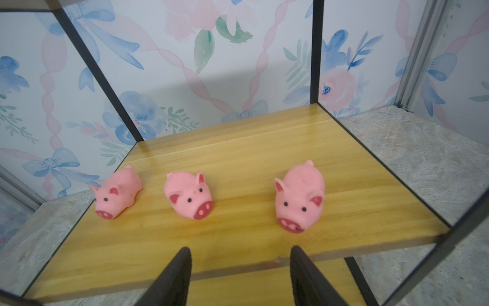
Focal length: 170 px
How far is the fingertip position from the small pink pig at [299, 199]?
4.8 centimetres
